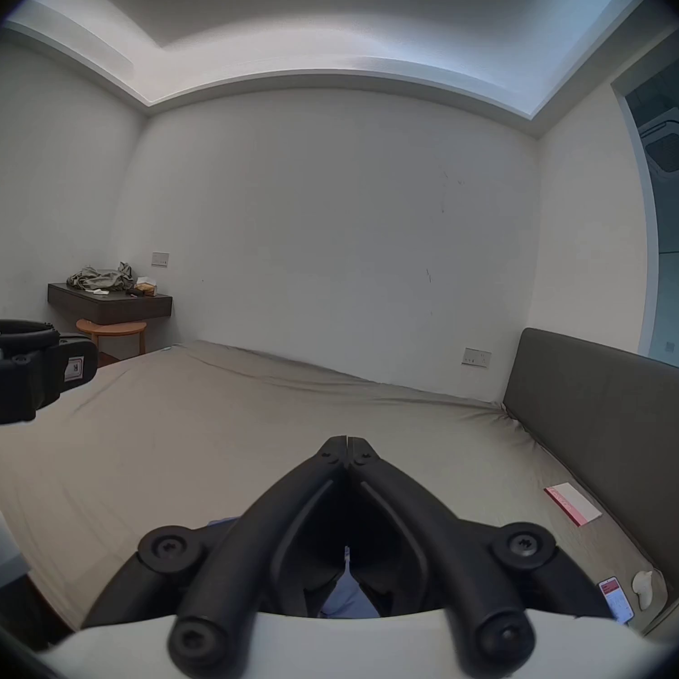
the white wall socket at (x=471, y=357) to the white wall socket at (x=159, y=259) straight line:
2201mm.
